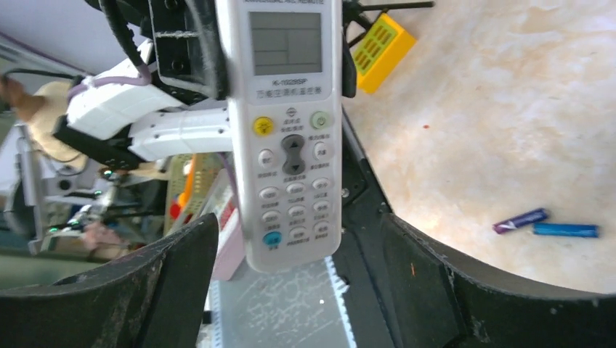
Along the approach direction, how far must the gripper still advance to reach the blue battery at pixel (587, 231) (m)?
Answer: 0.041
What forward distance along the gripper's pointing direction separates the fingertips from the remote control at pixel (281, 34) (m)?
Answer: 0.036
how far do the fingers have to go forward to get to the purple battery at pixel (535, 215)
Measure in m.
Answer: 0.066
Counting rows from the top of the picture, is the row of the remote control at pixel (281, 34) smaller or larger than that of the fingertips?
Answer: smaller
